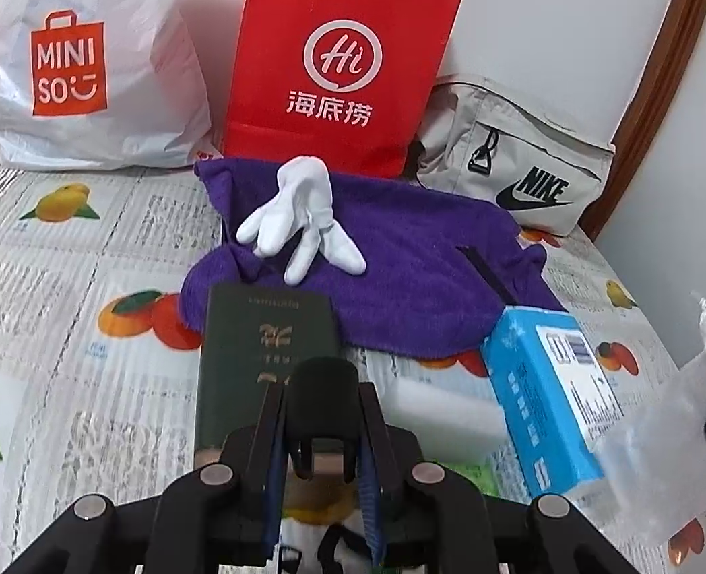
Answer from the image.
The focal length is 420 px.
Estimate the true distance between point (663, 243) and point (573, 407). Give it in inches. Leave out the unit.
23.4
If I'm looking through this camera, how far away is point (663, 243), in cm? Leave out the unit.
62.6
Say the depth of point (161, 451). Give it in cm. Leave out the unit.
21.3
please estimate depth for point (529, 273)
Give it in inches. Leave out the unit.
17.1
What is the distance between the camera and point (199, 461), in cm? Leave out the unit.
16.5
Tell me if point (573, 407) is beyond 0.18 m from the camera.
Yes
